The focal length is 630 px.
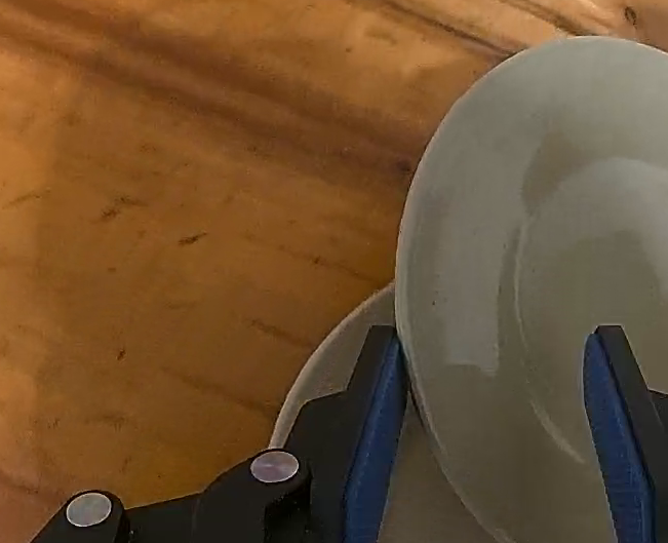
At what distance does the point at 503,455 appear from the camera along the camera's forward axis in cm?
12.5

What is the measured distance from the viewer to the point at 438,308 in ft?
0.417

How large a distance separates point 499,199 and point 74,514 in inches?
4.44

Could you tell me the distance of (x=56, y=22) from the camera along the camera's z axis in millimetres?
196

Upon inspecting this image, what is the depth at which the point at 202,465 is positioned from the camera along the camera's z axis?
0.157 metres

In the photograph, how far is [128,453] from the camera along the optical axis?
154 millimetres

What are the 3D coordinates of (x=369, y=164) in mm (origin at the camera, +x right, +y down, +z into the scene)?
(11, -34, 198)

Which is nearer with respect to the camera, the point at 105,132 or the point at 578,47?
the point at 578,47

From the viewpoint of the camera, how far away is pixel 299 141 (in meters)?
0.197

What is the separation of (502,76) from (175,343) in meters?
0.109

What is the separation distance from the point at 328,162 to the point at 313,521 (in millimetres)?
135

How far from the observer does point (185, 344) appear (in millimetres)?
168

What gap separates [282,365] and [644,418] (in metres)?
0.104

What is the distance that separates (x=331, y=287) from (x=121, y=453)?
0.248 feet

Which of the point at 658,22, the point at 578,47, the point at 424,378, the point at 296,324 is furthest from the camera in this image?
the point at 658,22

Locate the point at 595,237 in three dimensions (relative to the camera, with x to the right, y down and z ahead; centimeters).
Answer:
(6.9, -0.8, 15.7)

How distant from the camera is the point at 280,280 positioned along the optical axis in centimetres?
17.9

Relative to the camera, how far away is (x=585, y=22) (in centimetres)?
24.7

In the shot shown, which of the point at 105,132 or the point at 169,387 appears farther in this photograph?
the point at 105,132

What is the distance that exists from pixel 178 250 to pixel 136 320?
0.92 inches

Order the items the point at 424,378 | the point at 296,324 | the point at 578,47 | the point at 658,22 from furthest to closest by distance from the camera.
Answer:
the point at 658,22
the point at 296,324
the point at 578,47
the point at 424,378

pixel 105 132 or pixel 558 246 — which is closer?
pixel 558 246

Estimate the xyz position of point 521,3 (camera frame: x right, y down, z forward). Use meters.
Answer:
(0.077, -0.114, 0.242)
